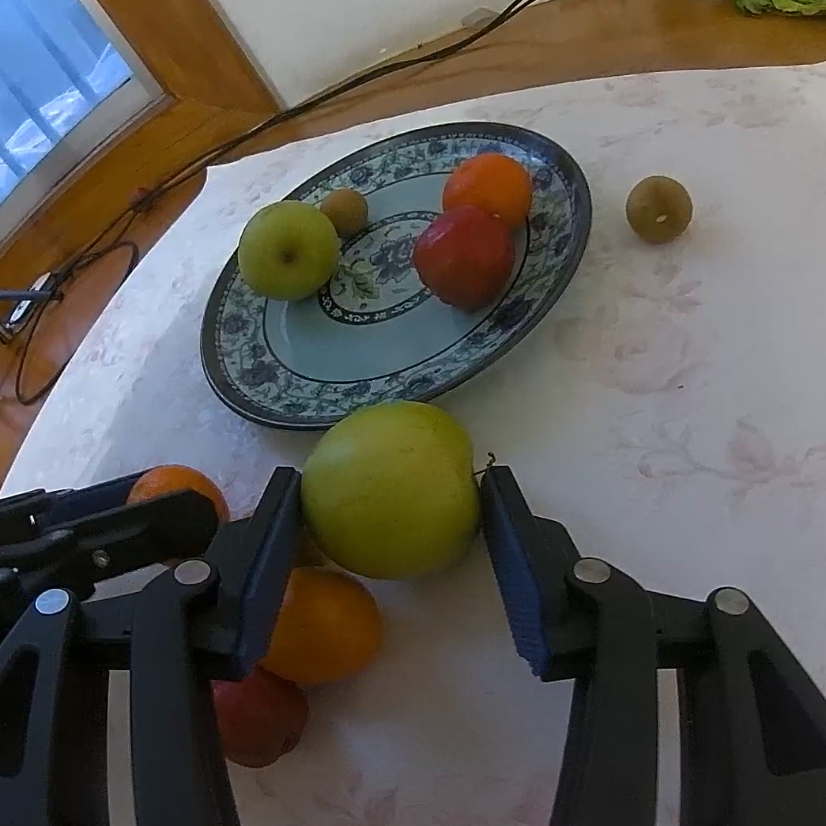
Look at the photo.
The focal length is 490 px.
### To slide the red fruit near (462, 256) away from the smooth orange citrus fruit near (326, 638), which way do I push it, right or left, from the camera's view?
Right.

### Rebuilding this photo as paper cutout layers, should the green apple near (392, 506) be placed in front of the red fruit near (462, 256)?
Yes.

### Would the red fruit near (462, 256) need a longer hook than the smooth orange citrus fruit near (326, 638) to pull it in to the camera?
Yes.

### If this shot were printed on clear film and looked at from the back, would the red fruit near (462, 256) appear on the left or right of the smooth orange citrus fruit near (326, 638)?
Left.

